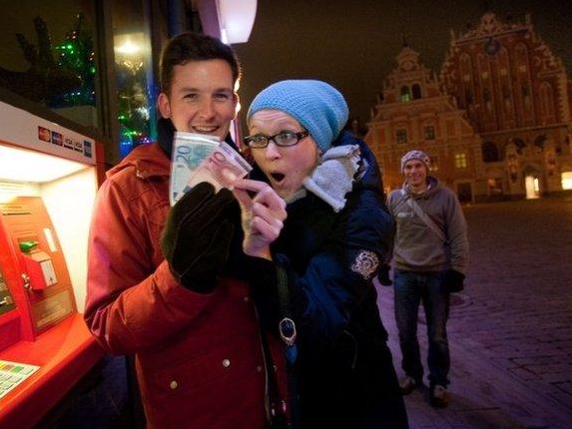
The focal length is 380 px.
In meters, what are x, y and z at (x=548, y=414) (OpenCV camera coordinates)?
(2.18, 1.67, 3.39)

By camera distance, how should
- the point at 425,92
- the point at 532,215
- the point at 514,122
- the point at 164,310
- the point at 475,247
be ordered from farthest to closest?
the point at 514,122 → the point at 425,92 → the point at 532,215 → the point at 475,247 → the point at 164,310

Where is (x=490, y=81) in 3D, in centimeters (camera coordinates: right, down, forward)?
(2803, -1841, 5535)

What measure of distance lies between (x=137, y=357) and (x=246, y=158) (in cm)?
90

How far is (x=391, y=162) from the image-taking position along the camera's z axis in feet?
145

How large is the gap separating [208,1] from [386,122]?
1670 inches

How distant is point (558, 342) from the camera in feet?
16.0

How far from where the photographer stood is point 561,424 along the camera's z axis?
128 inches

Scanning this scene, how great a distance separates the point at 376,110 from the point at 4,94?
4787 centimetres

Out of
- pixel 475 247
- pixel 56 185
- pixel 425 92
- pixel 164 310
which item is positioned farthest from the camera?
pixel 425 92

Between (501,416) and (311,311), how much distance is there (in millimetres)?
3135

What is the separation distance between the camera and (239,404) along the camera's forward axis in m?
1.29

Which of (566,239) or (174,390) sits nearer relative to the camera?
(174,390)

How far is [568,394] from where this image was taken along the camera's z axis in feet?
12.1

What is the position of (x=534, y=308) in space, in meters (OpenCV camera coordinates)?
(3.82, 1.46, 6.27)

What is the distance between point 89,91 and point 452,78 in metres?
62.6

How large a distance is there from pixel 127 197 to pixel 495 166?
181 ft

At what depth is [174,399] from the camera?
123 cm

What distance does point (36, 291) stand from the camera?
1.64 metres

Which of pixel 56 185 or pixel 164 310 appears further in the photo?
pixel 56 185

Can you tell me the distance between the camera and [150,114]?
13.7 feet

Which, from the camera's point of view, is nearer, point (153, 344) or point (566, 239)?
point (153, 344)

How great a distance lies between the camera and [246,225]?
1103mm
